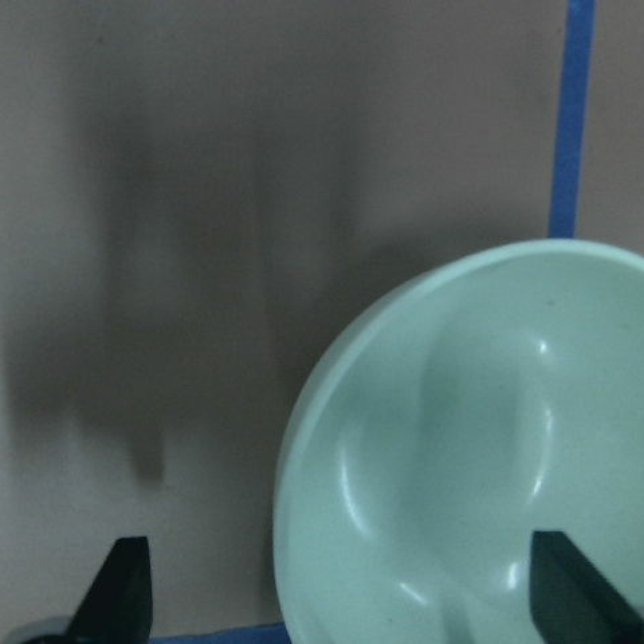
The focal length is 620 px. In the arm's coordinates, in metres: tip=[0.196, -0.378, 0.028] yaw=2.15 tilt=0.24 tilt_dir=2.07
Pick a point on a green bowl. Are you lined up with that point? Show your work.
Green bowl: at (523, 389)
Where the gripper would land: (319, 522)
Error right in the picture ≈ 0.073 m
Error up in the picture ≈ 0.030 m
Picture right, in the arm's axes = (cos(yaw), sin(yaw)) = (cos(2.15), sin(2.15)) = (-0.547, 0.837)
Picture up, in the arm's axes = (-sin(yaw), cos(yaw)) = (-0.837, -0.547)
Move = error right × picture right + error up × picture up = 0.073 × (-0.547, 0.837) + 0.030 × (-0.837, -0.547) = (-0.065, 0.045) m
Goal = tip + move = (0.196, -0.378) + (-0.065, 0.045) = (0.131, -0.333) m
Distance to move = √((-0.065)² + 0.045²) = 0.079 m
Lined up (within 0.02 m)? 0.079 ≥ 0.02, so no
